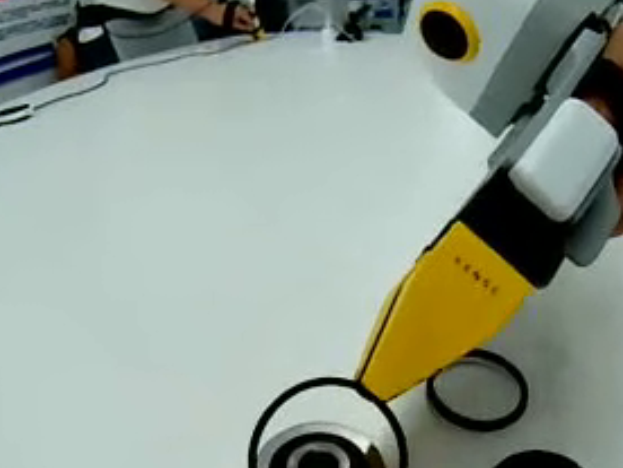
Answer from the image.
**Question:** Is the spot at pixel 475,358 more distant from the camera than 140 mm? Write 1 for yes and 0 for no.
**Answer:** 1

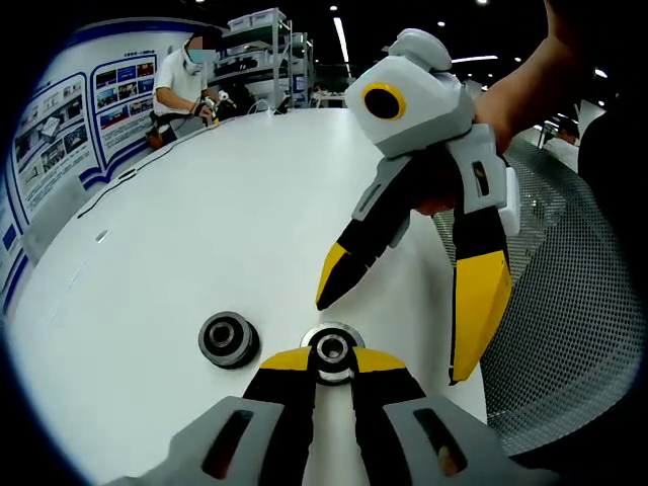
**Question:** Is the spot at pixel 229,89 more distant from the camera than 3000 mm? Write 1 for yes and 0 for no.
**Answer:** 0

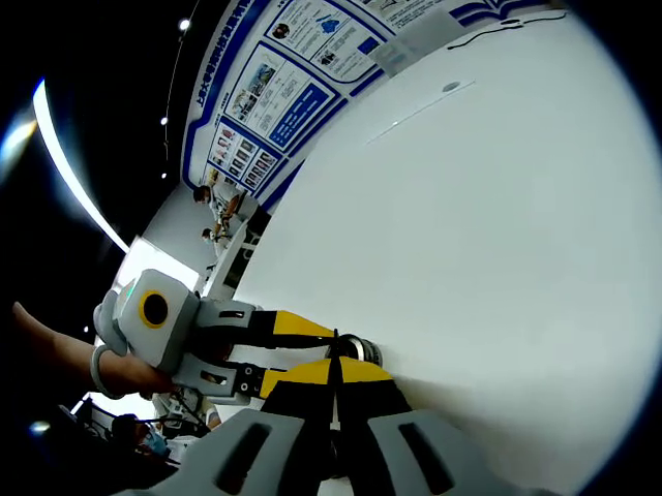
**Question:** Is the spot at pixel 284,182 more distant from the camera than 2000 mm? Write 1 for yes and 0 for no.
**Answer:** 1

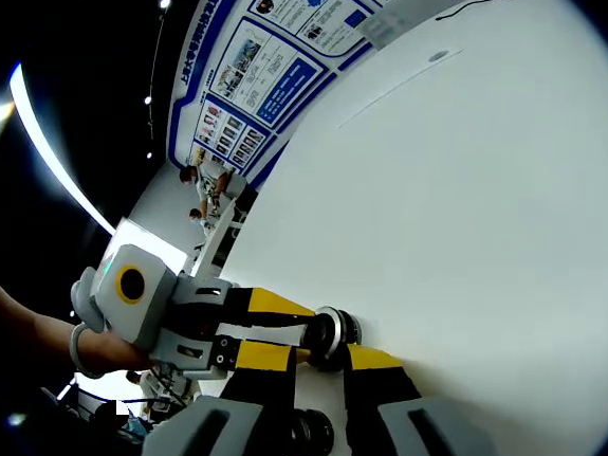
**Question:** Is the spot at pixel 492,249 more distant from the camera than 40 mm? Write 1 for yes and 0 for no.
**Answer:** 1

